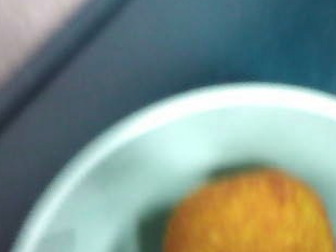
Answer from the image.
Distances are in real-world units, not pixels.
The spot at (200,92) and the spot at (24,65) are 0.067 metres apart.
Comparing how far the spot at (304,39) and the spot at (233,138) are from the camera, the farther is the spot at (304,39).
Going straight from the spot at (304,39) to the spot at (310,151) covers 0.067 metres.
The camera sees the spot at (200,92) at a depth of 0.189 metres.
